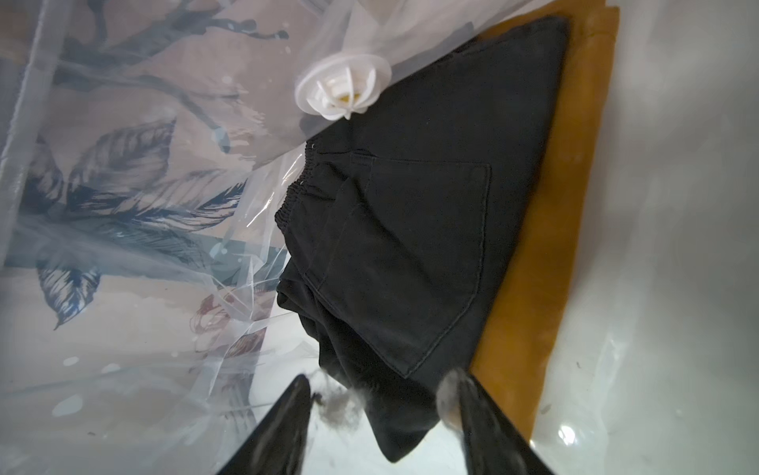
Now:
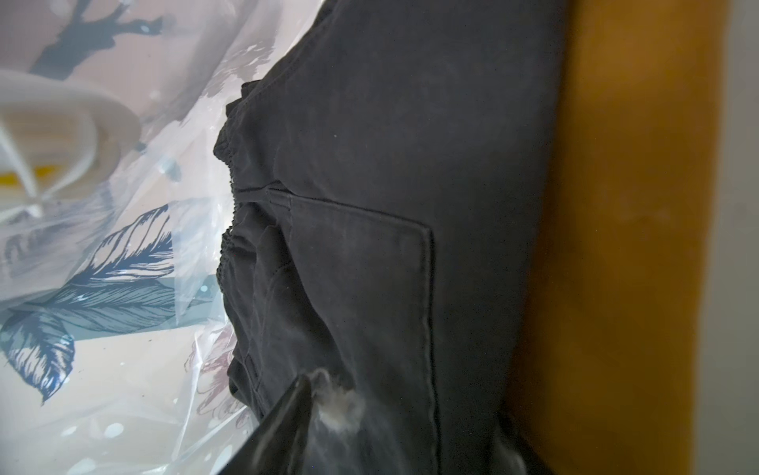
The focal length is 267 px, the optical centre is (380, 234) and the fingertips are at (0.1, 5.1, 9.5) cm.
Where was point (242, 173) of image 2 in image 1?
[328, 141]
